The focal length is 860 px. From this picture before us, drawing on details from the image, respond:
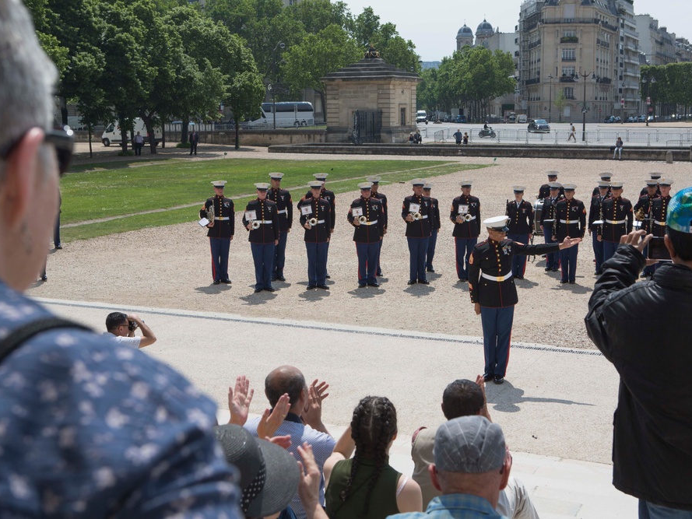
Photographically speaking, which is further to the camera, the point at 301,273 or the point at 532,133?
the point at 532,133

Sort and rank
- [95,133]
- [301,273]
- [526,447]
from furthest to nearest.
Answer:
[95,133]
[301,273]
[526,447]

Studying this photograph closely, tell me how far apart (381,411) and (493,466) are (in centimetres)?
137

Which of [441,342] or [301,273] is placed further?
[301,273]

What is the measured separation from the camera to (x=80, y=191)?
3272 cm

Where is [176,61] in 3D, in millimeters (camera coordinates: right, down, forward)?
(-10362, -12078, 52567)

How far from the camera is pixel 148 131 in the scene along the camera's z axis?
53.9 m

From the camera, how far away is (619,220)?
54.2ft

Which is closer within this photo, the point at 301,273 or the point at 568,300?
the point at 568,300

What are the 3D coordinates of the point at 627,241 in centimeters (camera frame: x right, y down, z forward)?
(130, -8, 395)

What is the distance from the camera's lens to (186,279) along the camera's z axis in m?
16.6

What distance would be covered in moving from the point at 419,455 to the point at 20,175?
3870 millimetres

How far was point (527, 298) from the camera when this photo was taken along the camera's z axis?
14.9 metres

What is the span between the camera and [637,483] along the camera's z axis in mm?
3569

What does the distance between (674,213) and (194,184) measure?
107 ft

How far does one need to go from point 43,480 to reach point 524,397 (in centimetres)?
875

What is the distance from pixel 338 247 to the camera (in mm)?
20225

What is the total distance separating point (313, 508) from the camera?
3446 millimetres

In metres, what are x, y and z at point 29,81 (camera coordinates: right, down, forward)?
(-0.40, -0.23, 1.09)

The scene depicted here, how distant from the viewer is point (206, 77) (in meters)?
55.0

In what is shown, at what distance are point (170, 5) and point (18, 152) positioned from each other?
77.9 metres

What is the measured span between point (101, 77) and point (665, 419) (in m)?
44.8

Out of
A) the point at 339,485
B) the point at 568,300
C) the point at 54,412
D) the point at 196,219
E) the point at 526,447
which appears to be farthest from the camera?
the point at 196,219
